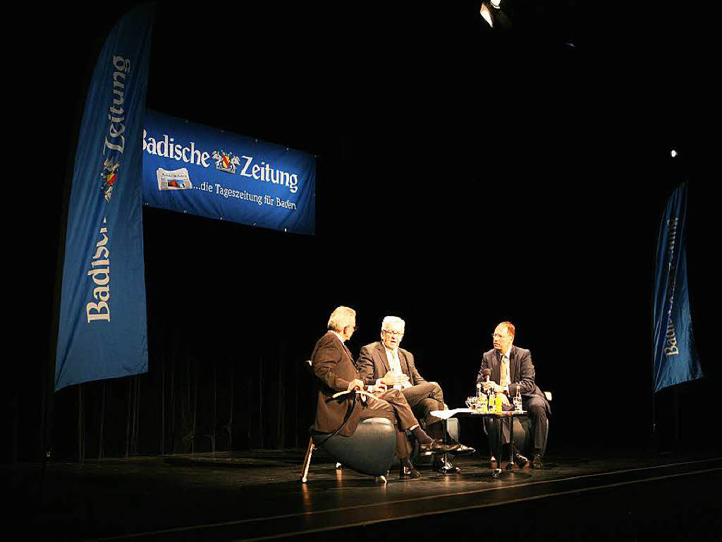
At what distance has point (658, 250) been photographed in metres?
8.77

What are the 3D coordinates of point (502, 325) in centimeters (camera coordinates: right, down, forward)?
(111, 43, 702)

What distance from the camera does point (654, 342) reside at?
339 inches

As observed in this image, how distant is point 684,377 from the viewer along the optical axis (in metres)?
8.69

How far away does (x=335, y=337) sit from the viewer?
591 centimetres

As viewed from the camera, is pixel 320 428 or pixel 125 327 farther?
pixel 320 428

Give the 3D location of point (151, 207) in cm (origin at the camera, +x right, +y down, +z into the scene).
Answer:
(-190, -57, 812)

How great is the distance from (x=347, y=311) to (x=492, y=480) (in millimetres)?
1524

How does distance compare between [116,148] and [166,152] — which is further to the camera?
[166,152]

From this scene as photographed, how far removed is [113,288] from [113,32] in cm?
138

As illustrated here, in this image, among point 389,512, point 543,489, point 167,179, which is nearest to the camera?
point 389,512

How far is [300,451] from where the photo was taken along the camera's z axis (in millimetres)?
9055

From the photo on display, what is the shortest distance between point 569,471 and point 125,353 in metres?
3.70

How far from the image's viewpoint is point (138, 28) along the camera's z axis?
16.3 feet

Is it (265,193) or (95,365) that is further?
(265,193)

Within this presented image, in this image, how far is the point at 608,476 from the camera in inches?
255

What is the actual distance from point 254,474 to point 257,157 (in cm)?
370

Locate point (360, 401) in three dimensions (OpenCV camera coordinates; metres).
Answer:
(0.00, 0.85, 5.82)

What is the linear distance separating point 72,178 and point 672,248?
6209mm

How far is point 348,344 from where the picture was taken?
996 centimetres

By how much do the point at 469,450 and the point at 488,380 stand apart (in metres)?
0.73

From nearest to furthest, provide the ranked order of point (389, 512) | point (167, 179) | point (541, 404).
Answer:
1. point (389, 512)
2. point (541, 404)
3. point (167, 179)

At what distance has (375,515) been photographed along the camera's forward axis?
431 centimetres
